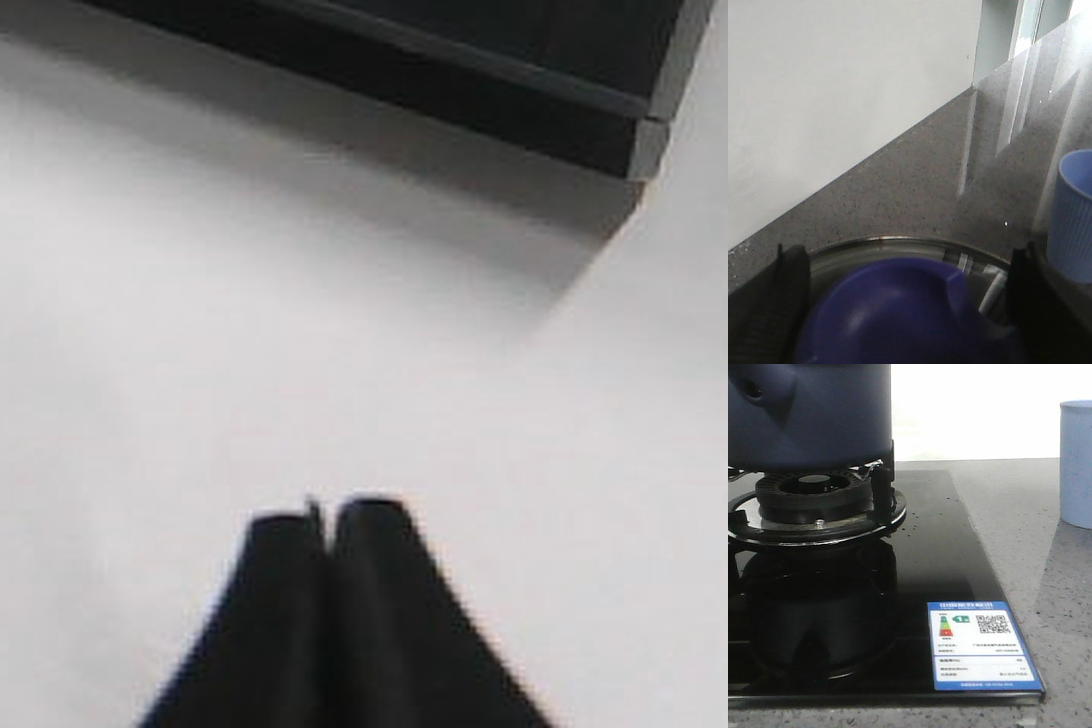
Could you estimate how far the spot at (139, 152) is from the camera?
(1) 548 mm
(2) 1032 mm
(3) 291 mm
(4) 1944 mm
(1) 548 mm
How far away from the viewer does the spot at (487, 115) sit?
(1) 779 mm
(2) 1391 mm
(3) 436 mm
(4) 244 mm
(3) 436 mm
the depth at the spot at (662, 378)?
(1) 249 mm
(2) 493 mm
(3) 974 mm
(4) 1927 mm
(2) 493 mm
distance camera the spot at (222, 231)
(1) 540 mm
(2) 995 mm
(1) 540 mm
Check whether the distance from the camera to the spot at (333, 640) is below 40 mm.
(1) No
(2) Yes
(1) No
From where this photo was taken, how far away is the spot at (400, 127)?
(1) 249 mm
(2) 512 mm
(2) 512 mm
